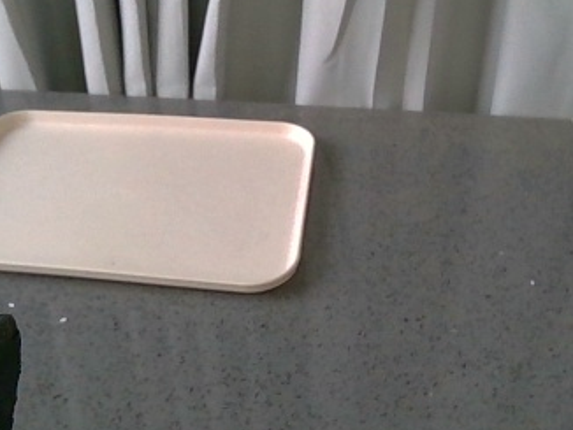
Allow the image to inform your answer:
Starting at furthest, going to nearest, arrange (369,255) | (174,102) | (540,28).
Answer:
(174,102) → (540,28) → (369,255)

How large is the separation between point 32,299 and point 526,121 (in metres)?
0.482

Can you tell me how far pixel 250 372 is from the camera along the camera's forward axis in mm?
418

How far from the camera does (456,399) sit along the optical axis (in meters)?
0.405

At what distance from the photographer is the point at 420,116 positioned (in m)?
0.696

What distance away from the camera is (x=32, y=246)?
0.511 m

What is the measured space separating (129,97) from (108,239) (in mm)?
252

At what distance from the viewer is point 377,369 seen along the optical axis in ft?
1.387

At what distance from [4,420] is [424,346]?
37.0 centimetres

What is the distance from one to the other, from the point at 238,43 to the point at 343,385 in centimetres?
39.4

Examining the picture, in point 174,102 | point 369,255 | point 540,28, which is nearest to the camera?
point 369,255

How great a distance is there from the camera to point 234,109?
2.292ft

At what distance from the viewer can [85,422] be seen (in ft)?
1.268

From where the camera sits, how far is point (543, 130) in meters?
0.672

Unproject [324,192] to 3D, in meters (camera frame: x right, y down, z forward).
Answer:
(0.030, -0.019, 0.579)

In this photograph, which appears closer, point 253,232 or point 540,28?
point 253,232

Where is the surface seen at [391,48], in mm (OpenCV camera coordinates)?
(97, -156, 650)

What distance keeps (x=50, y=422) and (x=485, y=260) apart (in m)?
0.309

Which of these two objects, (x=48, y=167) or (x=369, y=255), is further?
(x=48, y=167)

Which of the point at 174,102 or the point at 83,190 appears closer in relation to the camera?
the point at 83,190

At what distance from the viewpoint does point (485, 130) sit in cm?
67.2

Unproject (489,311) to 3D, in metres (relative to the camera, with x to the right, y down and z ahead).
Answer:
(0.131, 0.062, 0.464)

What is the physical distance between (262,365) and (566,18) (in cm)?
41.2
